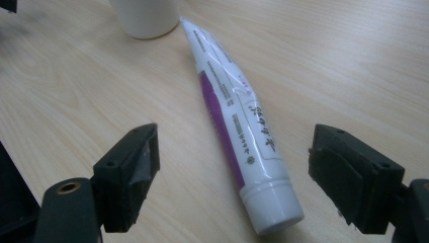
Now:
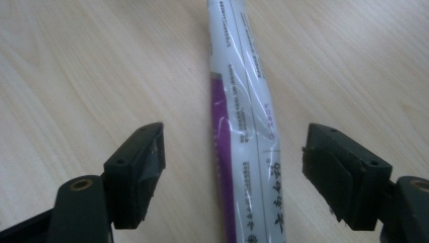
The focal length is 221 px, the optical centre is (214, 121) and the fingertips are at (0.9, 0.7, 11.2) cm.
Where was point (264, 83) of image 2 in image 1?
[235, 65]
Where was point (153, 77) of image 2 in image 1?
[158, 94]
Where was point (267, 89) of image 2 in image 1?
[238, 68]
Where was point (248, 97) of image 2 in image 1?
[224, 75]
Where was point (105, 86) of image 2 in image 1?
[125, 107]
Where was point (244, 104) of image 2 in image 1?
[223, 81]
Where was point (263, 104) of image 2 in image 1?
[236, 76]
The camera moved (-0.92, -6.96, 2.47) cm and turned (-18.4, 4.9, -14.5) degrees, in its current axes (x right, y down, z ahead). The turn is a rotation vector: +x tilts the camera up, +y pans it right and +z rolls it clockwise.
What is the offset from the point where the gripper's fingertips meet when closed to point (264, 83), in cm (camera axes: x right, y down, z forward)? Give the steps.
Same point in image 1: (235, 65)
Lens distortion: small
With the camera's turn undone = (235, 65) rotated by (18.4, -4.9, 14.5) degrees = (243, -13)
Shift in y = -13 - 83 = -96 px
Pixels from centre = -13 - 121 = -134 px
Depth = (focal length × move down - pixels from centre × move ahead) / shift = (221 × (-6.96) - (-134) × 2.47) / (-96) = (-1538.16 - (-330.98)) / (-96) = -1207.18 / (-96) = 12.6 cm
Right of the camera = (x - centre x) × depth / focal length = (264 - 214) × 12.6 / 221 = 2.9 cm
Down from the camera = (y - centre y) × depth / focal length = (83 - 121) × 12.6 / 221 = -2.2 cm
Offset = (right, down, depth) - fingertips = (2.9, -2.2, 12.6) - (0.9, 0.7, 11.2) = (2.0, -2.9, 1.4) cm
If I closed now, would that point be between the fingertips? no
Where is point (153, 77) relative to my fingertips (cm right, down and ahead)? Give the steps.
Same point in image 1: (158, 94)
Lens distortion: small
With the camera's turn undone = (158, 94) rotated by (18.4, -4.9, 14.5) degrees = (150, -3)
Shift in y = -3 - 77 = -80 px
Pixels from centre = -3 - 121 = -124 px
Depth = (focal length × move down - pixels from centre × move ahead) / shift = (221 × (-6.96) - (-124) × 2.47) / (-80) = (-1538.16 - (-306.28)) / (-80) = -1231.88 / (-80) = 15.4 cm
Right of the camera = (x - centre x) × depth / focal length = (153 - 214) × 15.4 / 221 = -4.3 cm
Down from the camera = (y - centre y) × depth / focal length = (77 - 121) × 15.4 / 221 = -3.1 cm
Offset = (right, down, depth) - fingertips = (-4.3, -3.1, 15.4) - (0.9, 0.7, 11.2) = (-5.2, -3.8, 4.2) cm
If I closed now, would that point be between the fingertips? no
